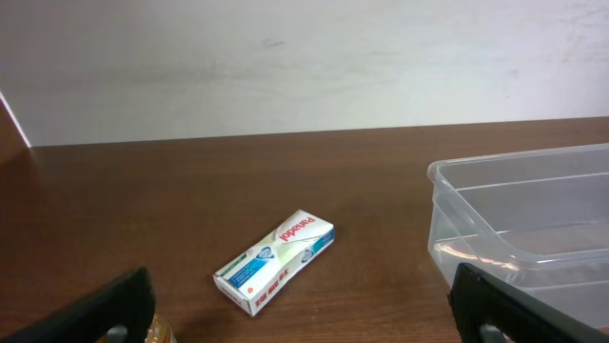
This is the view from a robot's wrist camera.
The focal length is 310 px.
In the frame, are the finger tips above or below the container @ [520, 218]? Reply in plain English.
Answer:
The finger tips appear below the container @ [520, 218] in the frame.
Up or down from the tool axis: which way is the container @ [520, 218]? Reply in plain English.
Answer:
In the end effector's frame, the vertical direction toward the container @ [520, 218] is down.
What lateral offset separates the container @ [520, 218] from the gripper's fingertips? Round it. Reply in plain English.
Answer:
With respect to the gripper tips, the lateral displacement of the container @ [520, 218] is 24 cm right.
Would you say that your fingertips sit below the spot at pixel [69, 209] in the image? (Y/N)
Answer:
Y.
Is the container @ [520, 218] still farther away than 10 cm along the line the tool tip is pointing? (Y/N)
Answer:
Y
